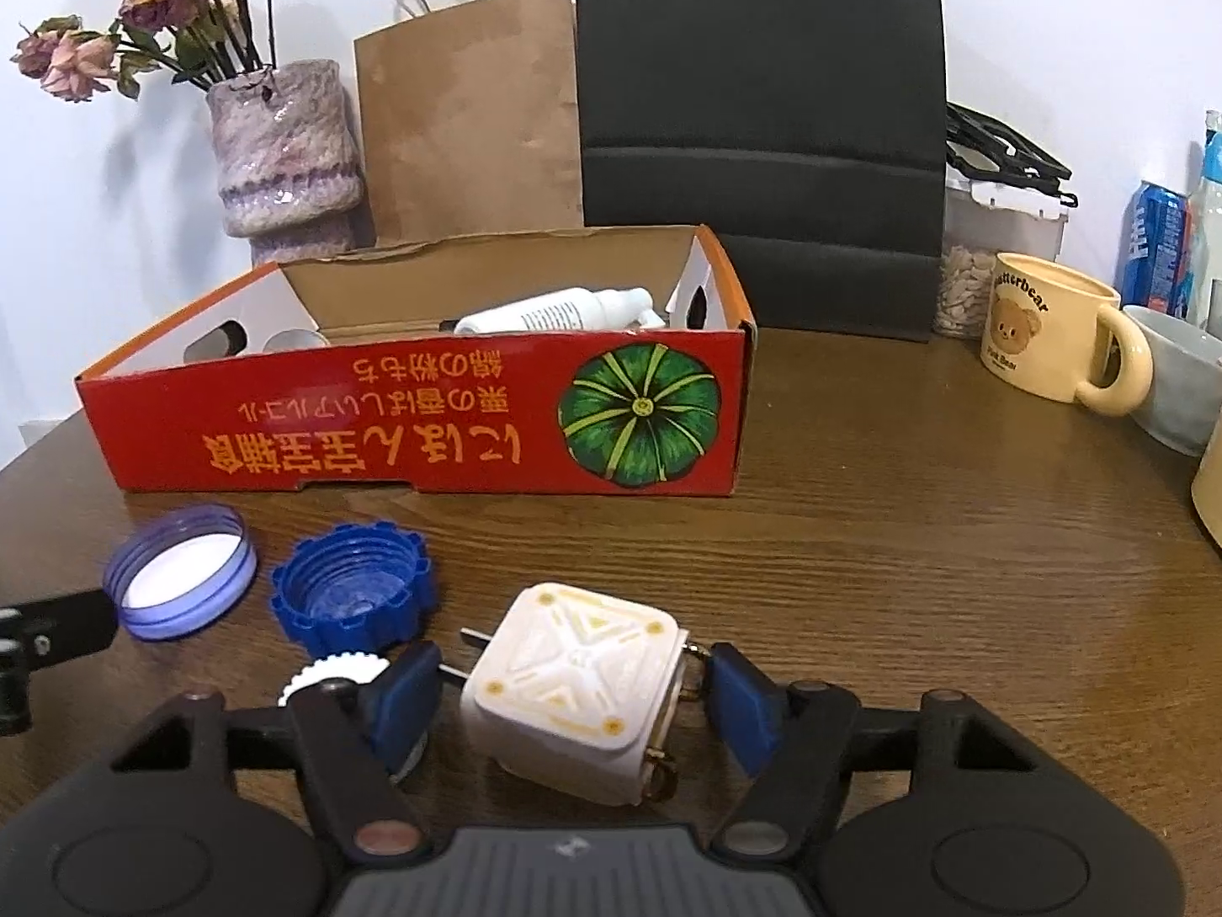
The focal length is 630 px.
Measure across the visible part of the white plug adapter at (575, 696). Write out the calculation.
Actual size ≈ 4.3 cm
Endpoints: (551, 788), (602, 595)
Size in pixels = √((602 − 551)² + (788 − 595)²) = 200 px
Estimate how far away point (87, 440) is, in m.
0.357
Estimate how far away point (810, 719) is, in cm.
8.3
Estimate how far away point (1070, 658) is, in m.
0.156
